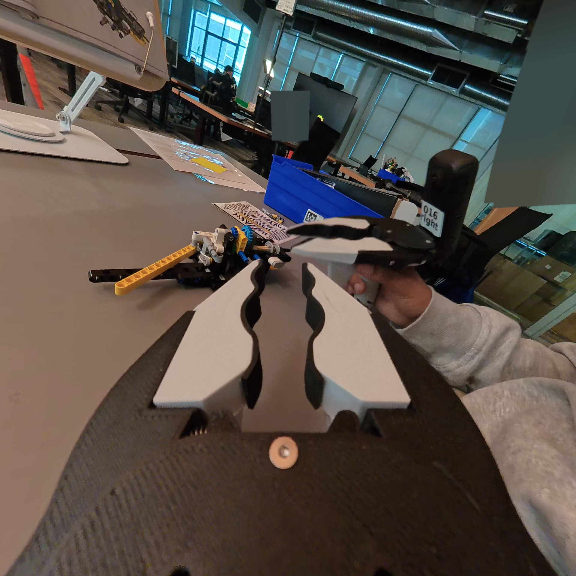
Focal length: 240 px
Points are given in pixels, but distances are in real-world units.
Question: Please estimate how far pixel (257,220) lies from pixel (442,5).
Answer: 197.1 inches.

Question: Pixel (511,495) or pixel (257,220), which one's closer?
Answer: Pixel (511,495).

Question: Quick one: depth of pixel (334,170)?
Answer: 171.0 inches.

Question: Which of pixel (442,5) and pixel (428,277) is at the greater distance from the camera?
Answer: Pixel (442,5).

